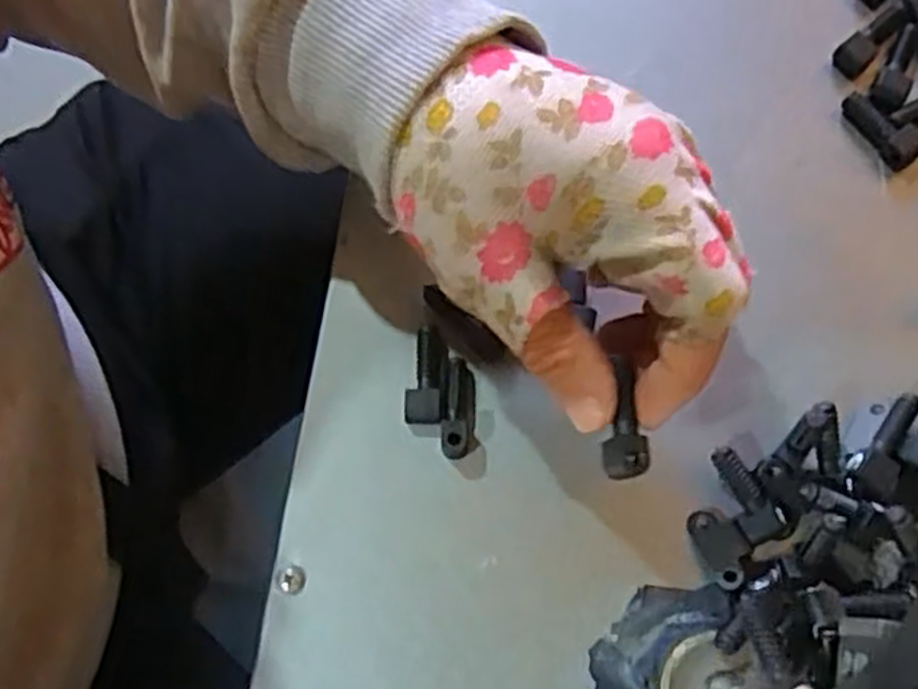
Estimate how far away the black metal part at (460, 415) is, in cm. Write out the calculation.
Edges: (454, 356), (461, 460)
Physical span: about 3.7 cm
Span in pixels = sqrt((461 - 454)^2 + (460 - 356)^2) = 104 px
Focal length: about 870 px
Depth = focal length * physical span / span in pixels = 870 * 3.7 / 104 = 31.0 cm
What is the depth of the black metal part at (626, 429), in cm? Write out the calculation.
Edges: (624, 358), (624, 480)
Physical span: about 3.5 cm
Span in pixels = 480 - 358 = 122 px
Depth = focal length * physical span / span in pixels = 870 * 3.5 / 122 = 25.0 cm
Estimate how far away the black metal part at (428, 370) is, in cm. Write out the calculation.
Edges: (430, 326), (423, 426)
Physical span: about 3.6 cm
Span in pixels = sqrt((430 - 423)^2 + (426 - 326)^2) = 100 px
Depth = focal length * physical span / span in pixels = 870 * 3.6 / 100 = 31.3 cm
